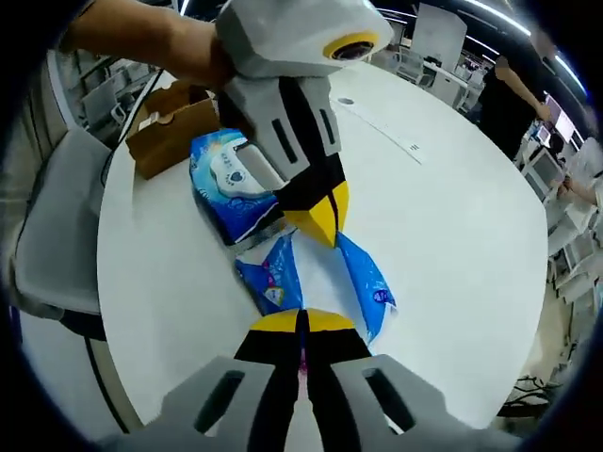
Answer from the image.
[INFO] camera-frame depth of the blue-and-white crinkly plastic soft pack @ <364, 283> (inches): 5.6
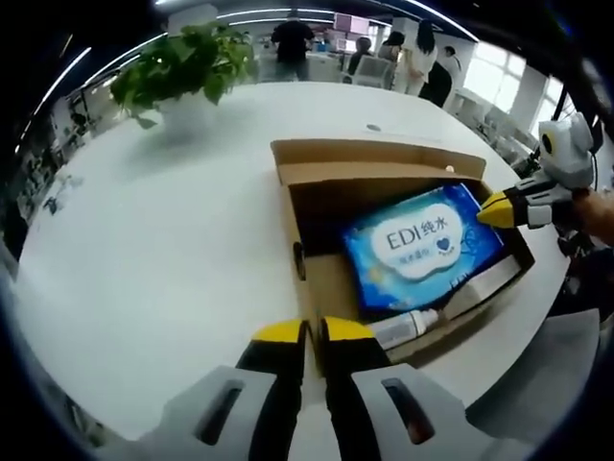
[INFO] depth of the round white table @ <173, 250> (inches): 8.7
